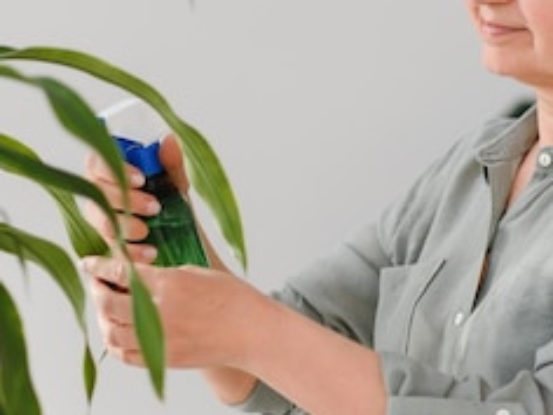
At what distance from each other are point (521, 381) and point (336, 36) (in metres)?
2.62

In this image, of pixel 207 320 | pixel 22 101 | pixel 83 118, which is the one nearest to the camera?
pixel 83 118

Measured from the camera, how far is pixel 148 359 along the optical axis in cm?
138

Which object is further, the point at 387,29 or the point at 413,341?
the point at 387,29

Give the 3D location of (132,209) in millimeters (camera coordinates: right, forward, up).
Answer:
(-120, 1713, -2)

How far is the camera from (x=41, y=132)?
13.8ft

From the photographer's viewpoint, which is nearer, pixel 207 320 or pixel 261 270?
pixel 207 320

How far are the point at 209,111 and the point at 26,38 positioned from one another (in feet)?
1.33

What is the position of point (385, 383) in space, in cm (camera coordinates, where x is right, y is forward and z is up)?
(9, 174, -15)

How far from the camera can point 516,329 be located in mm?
1909

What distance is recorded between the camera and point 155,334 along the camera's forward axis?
1385mm

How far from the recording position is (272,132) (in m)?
4.29

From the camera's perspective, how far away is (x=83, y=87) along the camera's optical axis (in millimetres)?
4136

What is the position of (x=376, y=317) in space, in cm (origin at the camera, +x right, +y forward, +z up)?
(11, 221, -12)

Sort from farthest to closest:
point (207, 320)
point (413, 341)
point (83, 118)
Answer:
1. point (413, 341)
2. point (207, 320)
3. point (83, 118)

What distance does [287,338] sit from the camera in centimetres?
172

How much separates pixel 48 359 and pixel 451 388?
2.53 metres

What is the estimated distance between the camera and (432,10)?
14.2 feet

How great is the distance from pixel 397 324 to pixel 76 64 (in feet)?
2.07

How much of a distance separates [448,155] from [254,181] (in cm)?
208

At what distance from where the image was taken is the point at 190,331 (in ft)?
5.44

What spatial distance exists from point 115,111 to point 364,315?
23.9 inches
